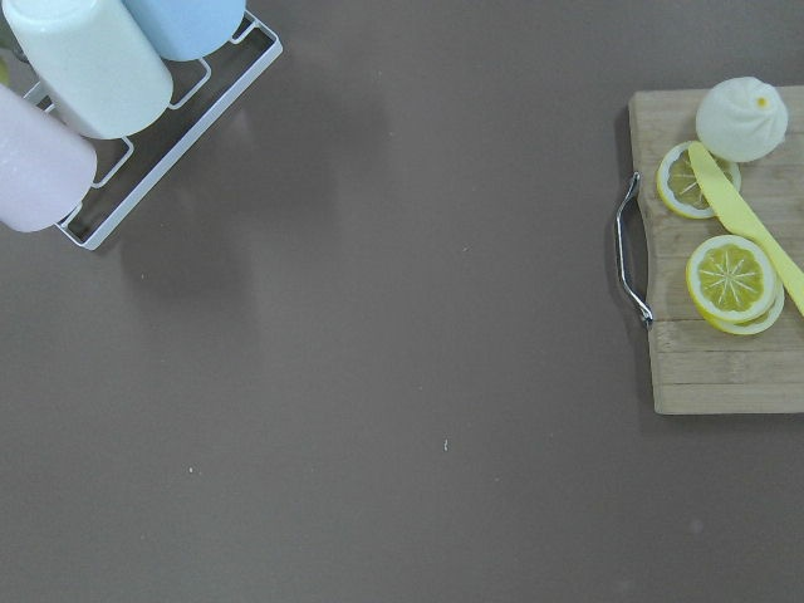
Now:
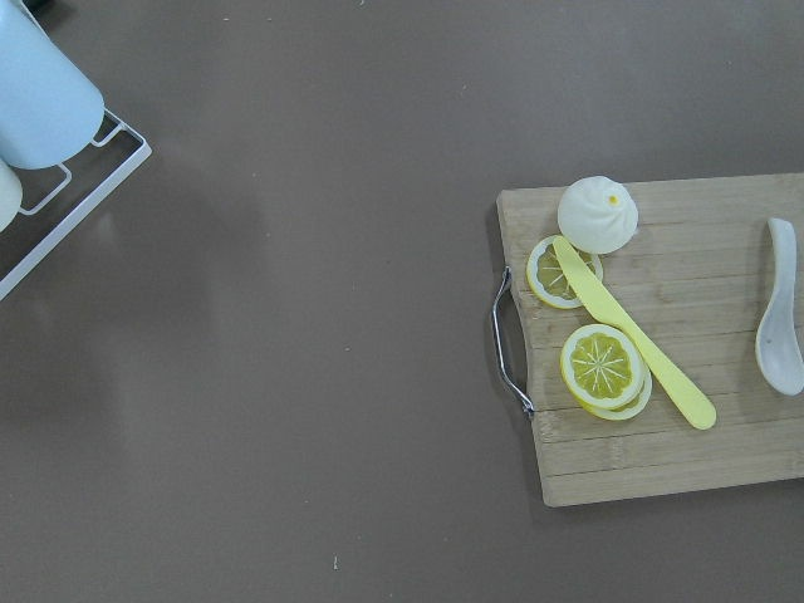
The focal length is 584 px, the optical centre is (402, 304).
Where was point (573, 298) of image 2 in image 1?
[705, 208]
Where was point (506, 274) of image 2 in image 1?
[634, 180]
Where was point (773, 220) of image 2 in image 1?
out of view
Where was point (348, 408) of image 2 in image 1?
[464, 306]
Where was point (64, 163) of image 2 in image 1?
[205, 59]
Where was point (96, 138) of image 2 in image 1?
[233, 36]
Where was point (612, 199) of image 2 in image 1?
[761, 101]
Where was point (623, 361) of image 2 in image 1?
[755, 274]
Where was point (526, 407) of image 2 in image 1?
[645, 316]
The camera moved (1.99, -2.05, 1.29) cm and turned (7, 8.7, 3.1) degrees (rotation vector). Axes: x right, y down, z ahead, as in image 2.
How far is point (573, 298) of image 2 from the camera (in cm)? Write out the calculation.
Match in image 1: (705, 208)
Lens distortion: small
Without the rotation = (705, 208) rotated by (-7, -8.7, -3.1) degrees = (594, 271)
Shift in y = 271 - 298 = -27 px
Pixels from centre = 271 - 304 = -33 px
Depth = (focal length * move down - pixels from centre * move ahead) / shift = (584 * (-2.05) - (-33) * 1.29) / (-27) = (-1197.2 - (-42.57)) / (-27) = -1154.63 / (-27) = 42.8 cm
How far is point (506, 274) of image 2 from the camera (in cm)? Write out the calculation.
Match in image 1: (634, 180)
Lens distortion: small
Without the rotation = (634, 180) rotated by (-7, -8.7, -3.1) degrees = (529, 248)
Shift in y = 248 - 274 = -26 px
Pixels from centre = 248 - 304 = -56 px
Depth = (focal length * move down - pixels from centre * move ahead) / shift = (584 * (-2.05) - (-56) * 1.29) / (-26) = (-1197.2 - (-72.24)) / (-26) = -1124.96 / (-26) = 43.3 cm
